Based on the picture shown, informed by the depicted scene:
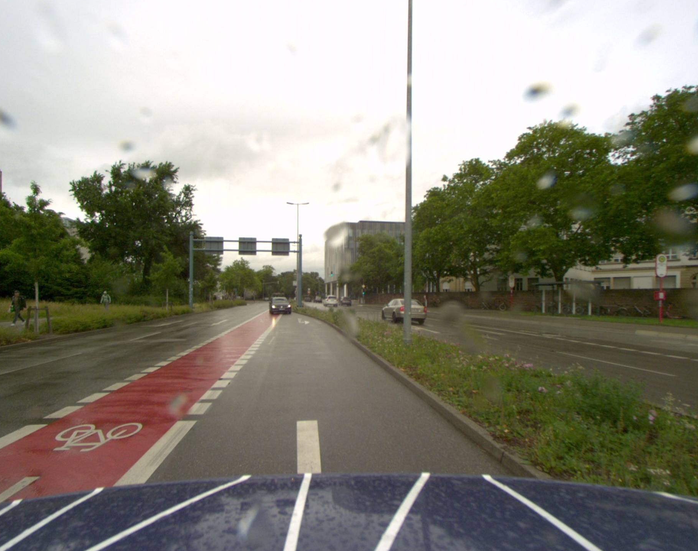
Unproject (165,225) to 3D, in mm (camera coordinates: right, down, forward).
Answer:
(-21550, -5872, 38887)

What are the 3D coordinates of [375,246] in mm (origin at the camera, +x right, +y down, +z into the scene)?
(5088, -6080, 76726)

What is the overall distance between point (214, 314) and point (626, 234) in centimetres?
3404

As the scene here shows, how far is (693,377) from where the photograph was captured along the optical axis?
8.04 meters

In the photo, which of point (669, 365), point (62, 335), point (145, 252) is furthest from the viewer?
point (145, 252)

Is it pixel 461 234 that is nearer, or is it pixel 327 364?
pixel 327 364

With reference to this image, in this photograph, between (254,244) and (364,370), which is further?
(254,244)

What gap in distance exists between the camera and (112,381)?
6.50 meters

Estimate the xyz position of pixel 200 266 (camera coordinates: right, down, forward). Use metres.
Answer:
(-25.07, -1.53, 55.70)

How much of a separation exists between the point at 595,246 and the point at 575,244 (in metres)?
1.76

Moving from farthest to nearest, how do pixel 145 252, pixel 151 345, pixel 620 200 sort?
pixel 145 252, pixel 620 200, pixel 151 345

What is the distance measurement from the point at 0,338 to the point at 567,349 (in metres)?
18.8

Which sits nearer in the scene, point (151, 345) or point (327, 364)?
point (327, 364)

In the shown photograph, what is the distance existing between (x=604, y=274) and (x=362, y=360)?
63014 millimetres

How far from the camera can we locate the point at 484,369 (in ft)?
22.2

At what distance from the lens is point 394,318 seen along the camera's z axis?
20.5m

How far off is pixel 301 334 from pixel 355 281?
59.8 meters

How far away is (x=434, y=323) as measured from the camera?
724 inches

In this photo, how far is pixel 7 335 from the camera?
1035 cm

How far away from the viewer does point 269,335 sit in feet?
48.3

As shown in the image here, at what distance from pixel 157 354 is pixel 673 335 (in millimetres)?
19843

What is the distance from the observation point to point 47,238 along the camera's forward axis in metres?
12.5

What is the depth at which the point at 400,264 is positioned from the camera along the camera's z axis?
51.4 meters
